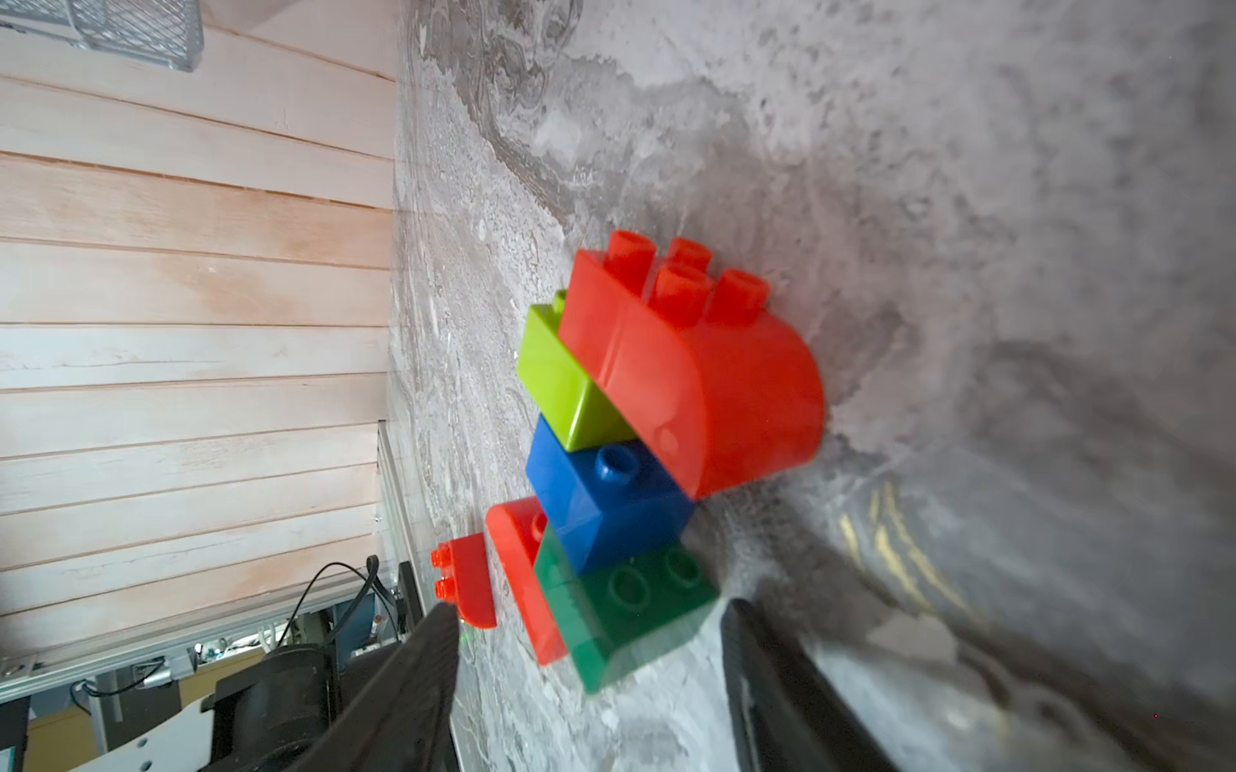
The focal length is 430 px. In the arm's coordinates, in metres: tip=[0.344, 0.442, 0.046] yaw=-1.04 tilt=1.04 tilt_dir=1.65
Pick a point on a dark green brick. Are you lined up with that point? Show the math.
Dark green brick: at (633, 594)
Spot straight below the gripper: (596, 626)
Error right in the image ≈ 0.006 m
Error up in the image ≈ 0.008 m
Image right, in the arm's axes = (cos(yaw), sin(yaw)) = (cos(-1.04), sin(-1.04)) = (0.506, -0.862)
Image up, in the arm's axes = (-sin(yaw), cos(yaw)) = (0.862, 0.506)
Move = error right × image right + error up × image up = 0.006 × (0.506, -0.862) + 0.008 × (0.862, 0.506) = (0.010, -0.001) m
New position = tip + move = (0.344, 0.442) + (0.010, -0.001) = (0.354, 0.441) m
Length of the move = √(0.010² + (-0.001)²) = 0.010 m
Lined up (within 0.02 m)? 0.010 < 0.02, so yes
